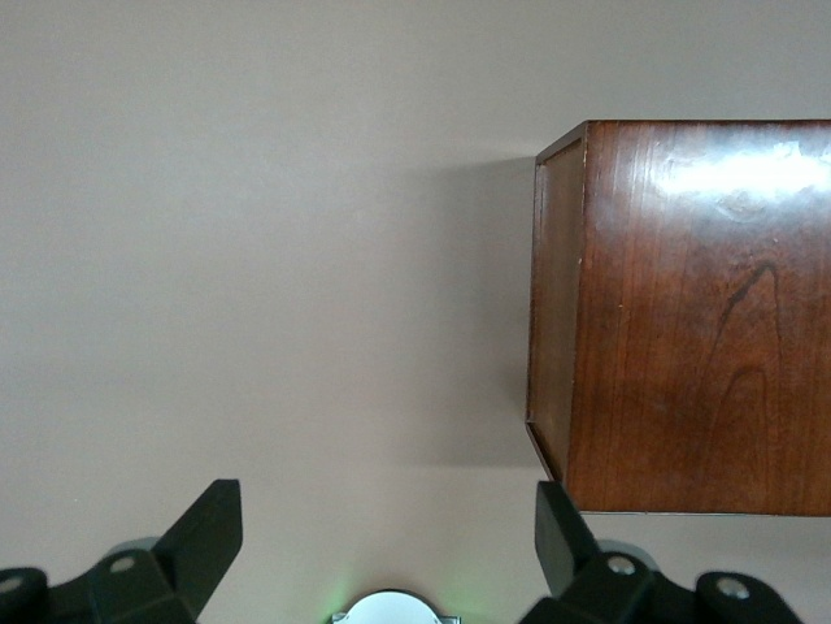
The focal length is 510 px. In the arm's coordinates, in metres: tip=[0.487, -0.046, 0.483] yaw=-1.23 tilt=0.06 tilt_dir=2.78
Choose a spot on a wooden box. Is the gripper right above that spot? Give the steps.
Wooden box: at (679, 367)
Where the gripper would land: (426, 315)
Offset right in the picture ≈ 0.225 m
Offset up in the picture ≈ -0.021 m
Picture right, in the arm's axes = (cos(yaw), sin(yaw)) = (cos(-1.23), sin(-1.23)) = (0.334, -0.942)
Picture up, in the arm's axes = (-sin(yaw), cos(yaw)) = (0.942, 0.334)
Move = offset right × picture right + offset up × picture up = 0.225 × (0.334, -0.942) + (-0.021) × (0.942, 0.334) = (0.055, -0.219) m
New position = tip + move = (0.487, -0.046) + (0.055, -0.219) = (0.542, -0.265) m
Distance to move = √(0.055² + (-0.219)²) = 0.226 m
Lined up (within 0.02 m)? 0.226 ≥ 0.02, so no
